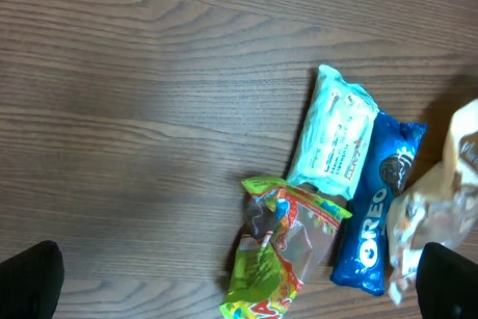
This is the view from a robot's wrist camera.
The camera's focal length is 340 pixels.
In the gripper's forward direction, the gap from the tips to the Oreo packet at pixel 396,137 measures 0.240 metres.
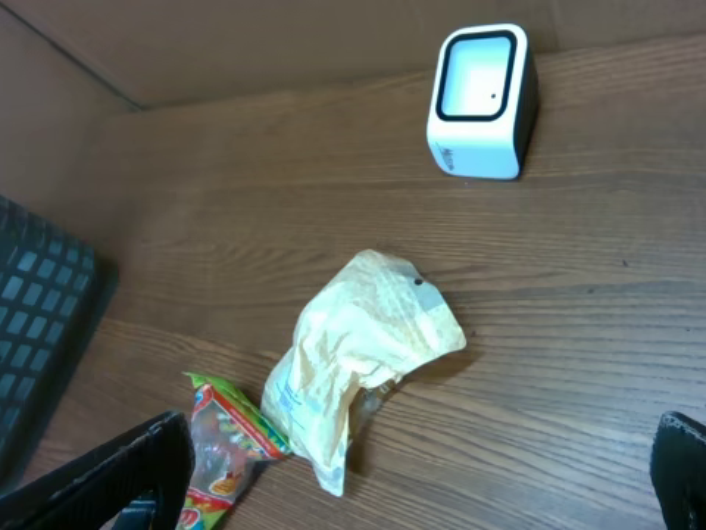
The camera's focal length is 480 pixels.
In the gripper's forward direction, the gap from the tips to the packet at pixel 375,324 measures 0.268 metres.
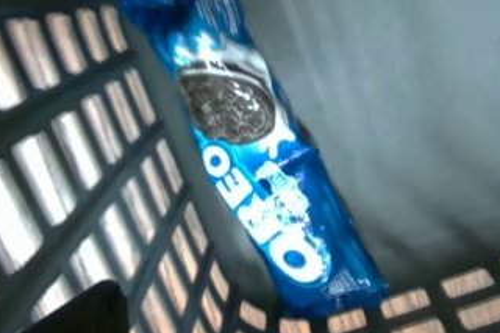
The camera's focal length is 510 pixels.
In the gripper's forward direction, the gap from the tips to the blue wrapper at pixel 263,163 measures 0.134 metres.
